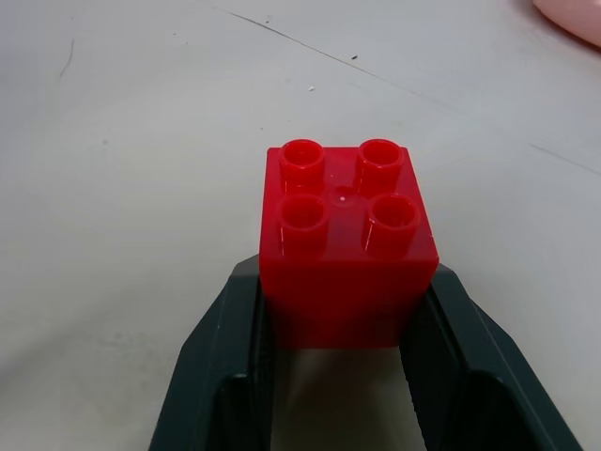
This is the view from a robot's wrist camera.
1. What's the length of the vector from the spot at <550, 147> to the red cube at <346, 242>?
137 millimeters
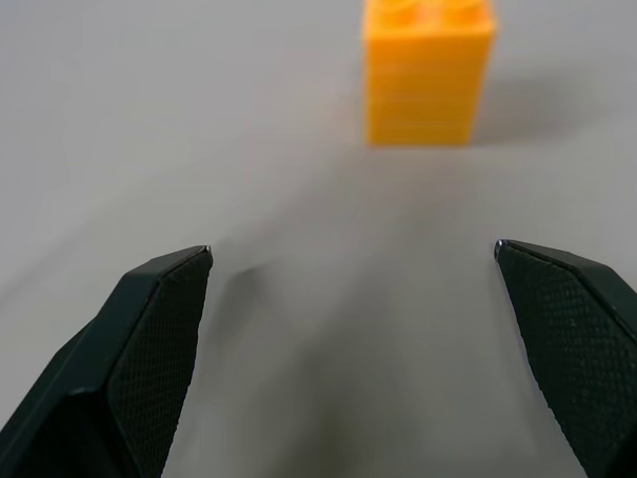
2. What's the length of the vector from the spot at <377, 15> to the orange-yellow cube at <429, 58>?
16 millimeters
